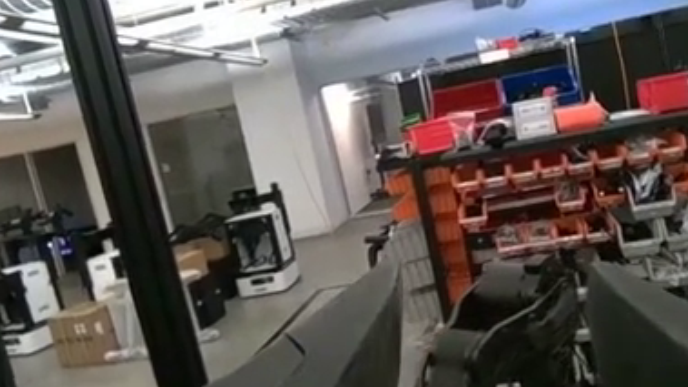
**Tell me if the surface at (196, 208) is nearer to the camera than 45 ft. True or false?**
True

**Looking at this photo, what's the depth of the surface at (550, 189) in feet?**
6.7 ft

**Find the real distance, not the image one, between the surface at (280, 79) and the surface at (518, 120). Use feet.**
12.4 ft

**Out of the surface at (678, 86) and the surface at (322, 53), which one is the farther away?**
The surface at (322, 53)

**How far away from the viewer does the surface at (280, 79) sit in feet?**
18.1 ft

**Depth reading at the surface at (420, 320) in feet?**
9.3 ft

